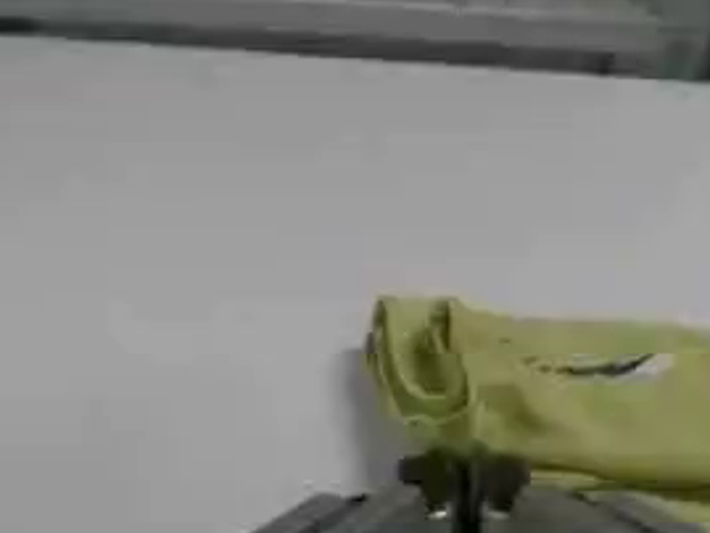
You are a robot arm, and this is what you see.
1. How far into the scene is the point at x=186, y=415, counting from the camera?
0.252 meters
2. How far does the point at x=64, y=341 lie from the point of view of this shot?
0.282 meters
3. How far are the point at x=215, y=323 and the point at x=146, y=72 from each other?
0.286 meters
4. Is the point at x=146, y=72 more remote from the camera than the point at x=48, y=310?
yes
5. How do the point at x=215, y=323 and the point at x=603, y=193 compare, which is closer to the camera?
the point at x=215, y=323
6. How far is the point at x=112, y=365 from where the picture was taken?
0.272 meters
